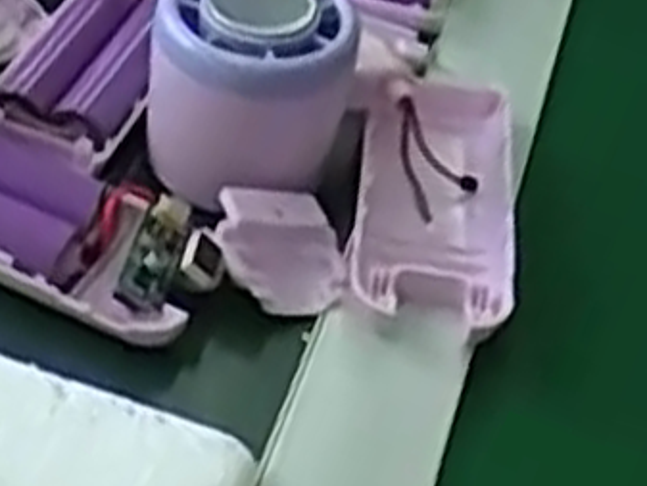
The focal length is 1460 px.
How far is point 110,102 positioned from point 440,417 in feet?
0.449

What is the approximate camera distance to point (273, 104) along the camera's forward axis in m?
0.376

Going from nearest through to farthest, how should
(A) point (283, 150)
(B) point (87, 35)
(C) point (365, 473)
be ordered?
(C) point (365, 473)
(A) point (283, 150)
(B) point (87, 35)

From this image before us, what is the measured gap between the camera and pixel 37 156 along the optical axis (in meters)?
0.397

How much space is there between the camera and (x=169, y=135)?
16.33 inches

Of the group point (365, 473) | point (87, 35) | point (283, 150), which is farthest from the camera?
point (87, 35)

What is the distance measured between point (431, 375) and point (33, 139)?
0.127 meters

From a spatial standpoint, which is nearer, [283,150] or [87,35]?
[283,150]

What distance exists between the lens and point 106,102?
428 millimetres

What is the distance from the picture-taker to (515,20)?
0.496 meters

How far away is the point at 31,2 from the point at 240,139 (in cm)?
10.8

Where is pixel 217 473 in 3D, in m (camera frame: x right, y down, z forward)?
(-0.024, 0.053, 0.338)

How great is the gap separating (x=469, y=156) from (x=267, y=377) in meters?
0.097

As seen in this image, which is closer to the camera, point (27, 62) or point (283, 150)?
point (283, 150)

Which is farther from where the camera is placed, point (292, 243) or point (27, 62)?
point (27, 62)

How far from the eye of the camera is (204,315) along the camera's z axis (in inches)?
14.98

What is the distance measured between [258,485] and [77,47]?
16.7 cm

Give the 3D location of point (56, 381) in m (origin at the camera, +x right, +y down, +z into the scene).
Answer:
(-0.064, 0.033, 0.346)

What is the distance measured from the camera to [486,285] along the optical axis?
393 mm

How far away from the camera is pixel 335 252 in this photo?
1.301 ft

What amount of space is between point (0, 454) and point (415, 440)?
103 mm

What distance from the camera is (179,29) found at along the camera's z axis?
0.386m

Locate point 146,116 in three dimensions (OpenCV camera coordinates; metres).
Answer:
(-0.051, -0.037, 0.420)
